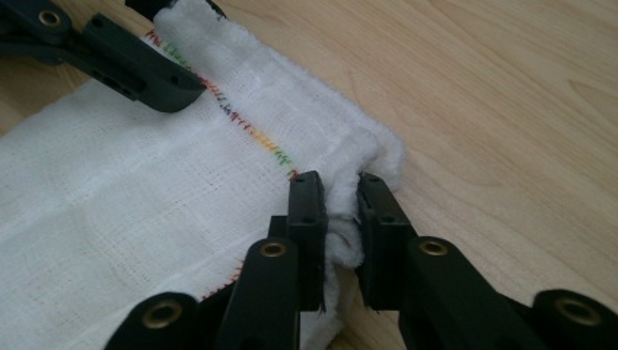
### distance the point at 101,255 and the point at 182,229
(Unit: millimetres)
Around 23mm.

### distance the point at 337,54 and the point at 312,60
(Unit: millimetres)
Around 12mm.

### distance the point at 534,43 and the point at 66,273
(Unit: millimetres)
Around 197mm.

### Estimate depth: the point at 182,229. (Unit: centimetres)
Maybe 8.9cm.

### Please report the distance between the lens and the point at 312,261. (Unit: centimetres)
Somewhere near 7.0cm.

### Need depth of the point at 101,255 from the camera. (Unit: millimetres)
I'd say 86mm.

